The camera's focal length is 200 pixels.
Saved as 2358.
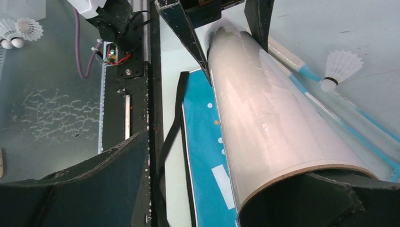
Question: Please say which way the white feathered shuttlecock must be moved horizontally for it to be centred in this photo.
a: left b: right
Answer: a

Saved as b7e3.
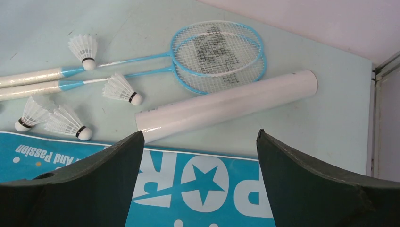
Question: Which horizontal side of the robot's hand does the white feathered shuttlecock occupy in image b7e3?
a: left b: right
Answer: a

